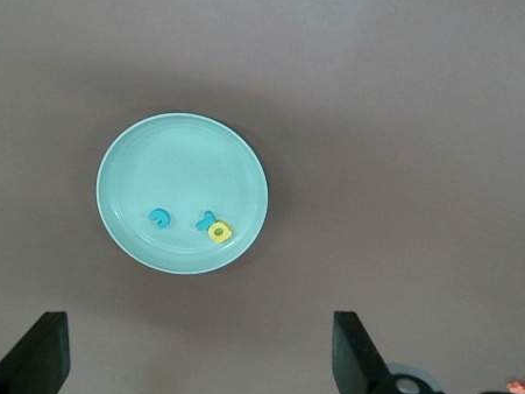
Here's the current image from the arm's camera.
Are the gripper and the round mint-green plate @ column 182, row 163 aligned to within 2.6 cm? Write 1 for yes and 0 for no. 0
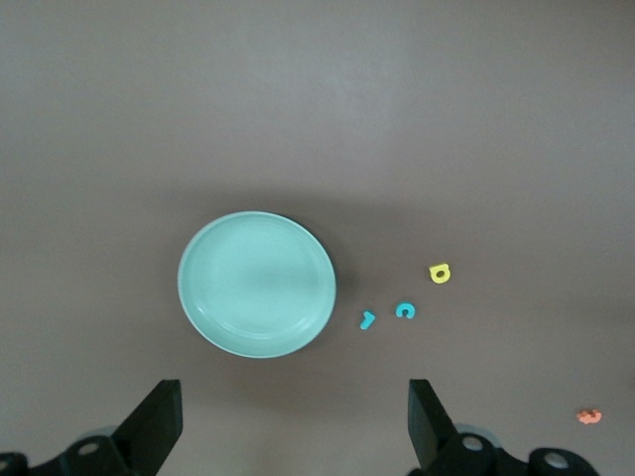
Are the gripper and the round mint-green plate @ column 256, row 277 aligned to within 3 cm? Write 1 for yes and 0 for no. 0
